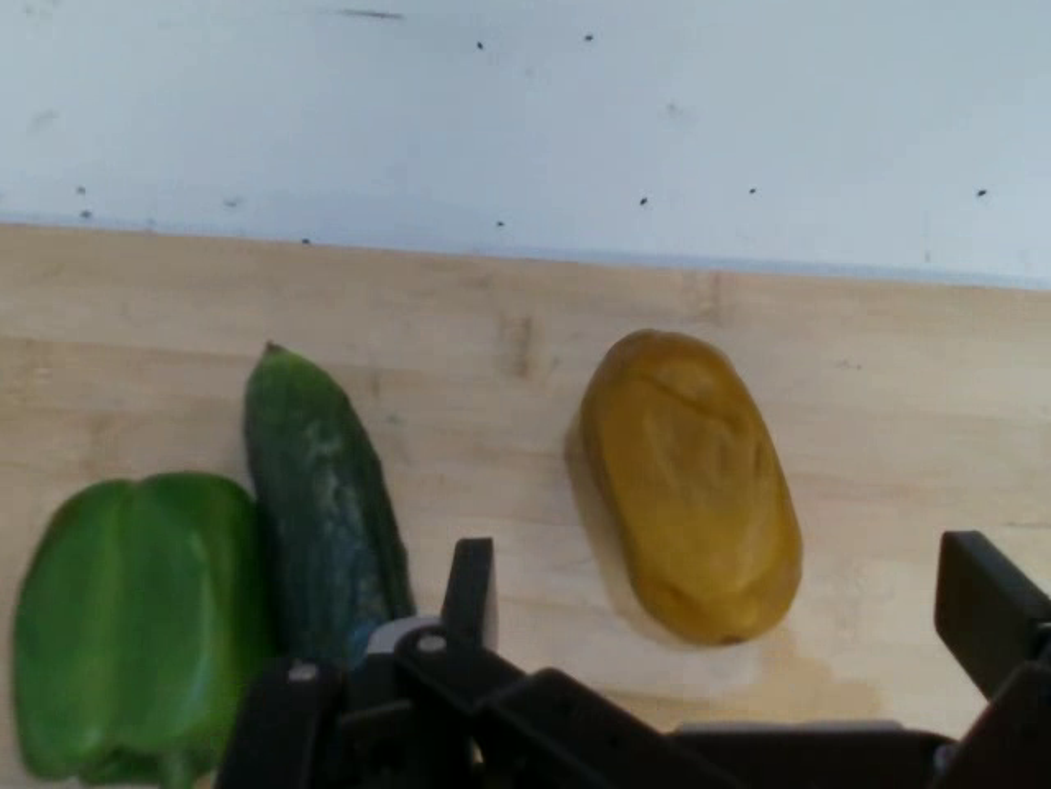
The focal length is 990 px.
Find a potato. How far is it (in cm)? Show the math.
Pixel: (690, 484)
Endpoints: (634, 332), (749, 638)
Span in the image = √((749 − 634)² + (638 − 332)²) = 327 px
Real span ≈ 9.1 cm
Depth = focal length × real span ÷ span in the image = 990 × 9.1 ÷ 327 = 27.6 cm
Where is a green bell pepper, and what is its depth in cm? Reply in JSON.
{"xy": [140, 617], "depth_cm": 25.6}
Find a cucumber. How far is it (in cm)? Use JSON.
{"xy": [324, 502], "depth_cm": 28.3}
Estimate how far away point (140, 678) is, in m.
0.251
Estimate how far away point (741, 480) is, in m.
0.259
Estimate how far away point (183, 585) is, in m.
0.258
